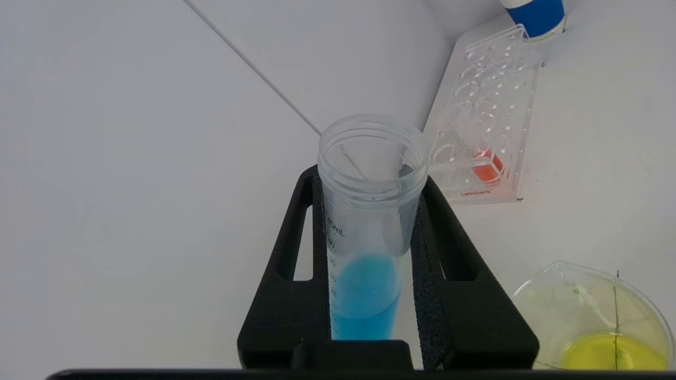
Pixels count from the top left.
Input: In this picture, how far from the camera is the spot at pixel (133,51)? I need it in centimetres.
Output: Depth: 30.3 cm.
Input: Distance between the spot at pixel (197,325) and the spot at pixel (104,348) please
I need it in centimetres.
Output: I get 7.4 cm.
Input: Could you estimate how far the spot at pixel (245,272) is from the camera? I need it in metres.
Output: That's 0.357 m.
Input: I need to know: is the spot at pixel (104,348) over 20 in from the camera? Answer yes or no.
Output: No.
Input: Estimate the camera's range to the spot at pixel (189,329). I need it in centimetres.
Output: Close to 31.4 cm.
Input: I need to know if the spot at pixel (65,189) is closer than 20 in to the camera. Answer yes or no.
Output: Yes.
